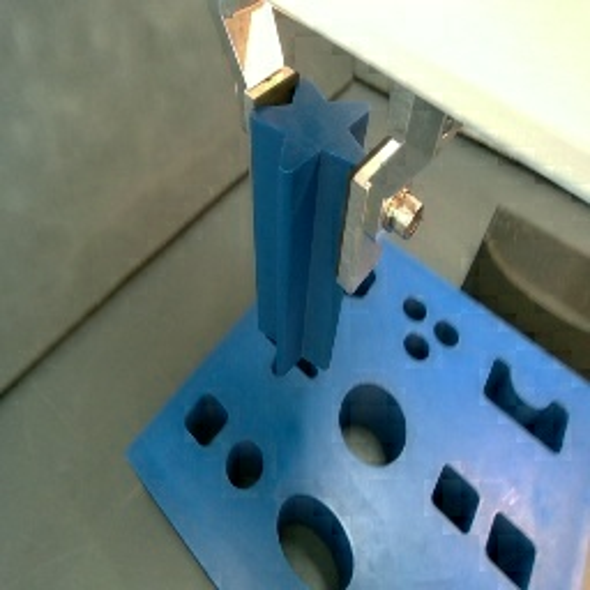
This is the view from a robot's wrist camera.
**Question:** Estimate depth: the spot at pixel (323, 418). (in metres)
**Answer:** 0.231 metres

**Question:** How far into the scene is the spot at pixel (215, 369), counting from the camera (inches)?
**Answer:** 9.6 inches

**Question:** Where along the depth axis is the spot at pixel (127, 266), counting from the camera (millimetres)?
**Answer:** 340 millimetres

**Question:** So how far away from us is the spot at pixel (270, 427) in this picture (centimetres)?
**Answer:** 22.7 centimetres

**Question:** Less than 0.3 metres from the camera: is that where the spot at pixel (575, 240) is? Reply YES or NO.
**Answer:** NO

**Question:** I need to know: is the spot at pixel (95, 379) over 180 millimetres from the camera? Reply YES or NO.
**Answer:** YES

